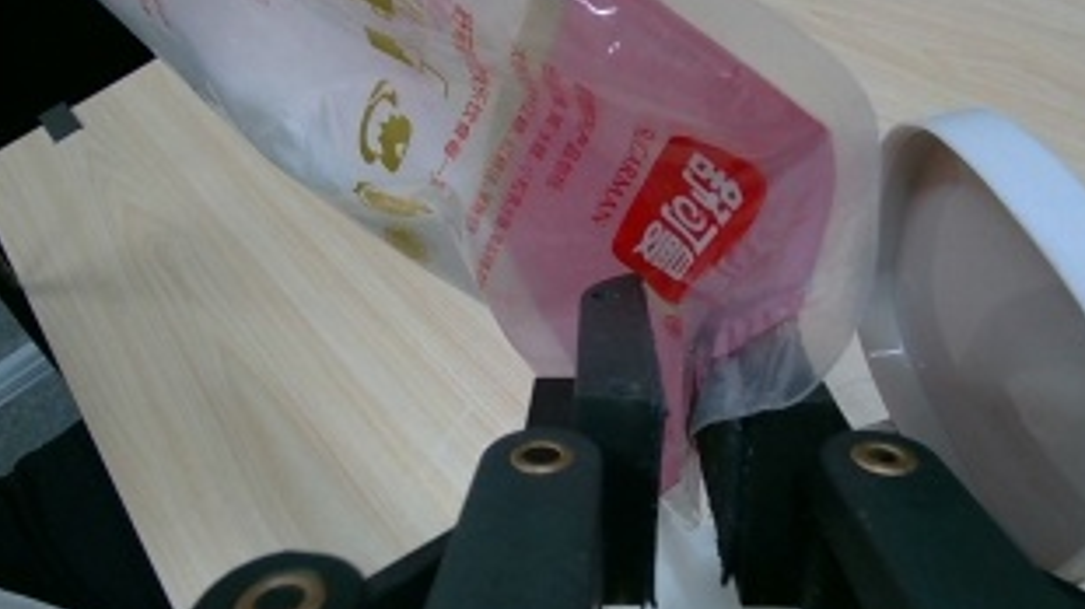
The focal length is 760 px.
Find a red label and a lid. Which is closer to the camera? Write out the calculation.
Red label: at (694, 208), depth ≈ 9.6 cm
Lid: at (1030, 341), depth ≈ 11.7 cm
Comparison: 9.6 < 11.7
Closer to the camera: red label
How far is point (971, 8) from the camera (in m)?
0.41
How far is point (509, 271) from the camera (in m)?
0.13
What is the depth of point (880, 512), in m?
0.06
